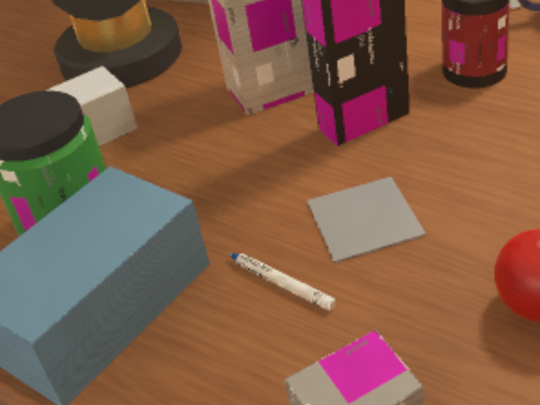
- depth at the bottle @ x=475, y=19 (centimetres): 74.9
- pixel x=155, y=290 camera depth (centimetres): 62.4
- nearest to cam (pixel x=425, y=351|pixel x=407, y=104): pixel x=425, y=351
